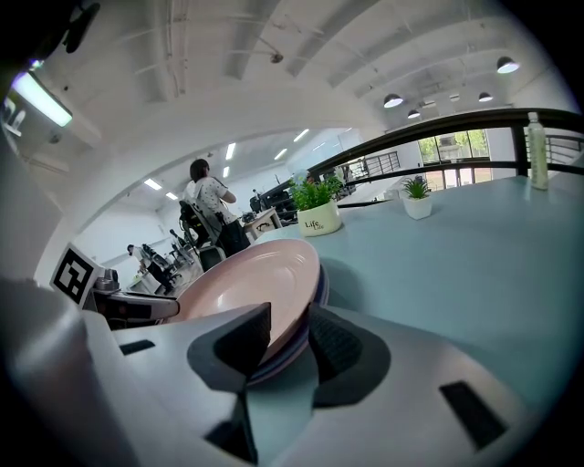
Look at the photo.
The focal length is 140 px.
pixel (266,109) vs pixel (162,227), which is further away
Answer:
pixel (162,227)
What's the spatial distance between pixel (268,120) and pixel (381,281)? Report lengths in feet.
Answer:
10.7
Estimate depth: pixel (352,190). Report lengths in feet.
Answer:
14.1
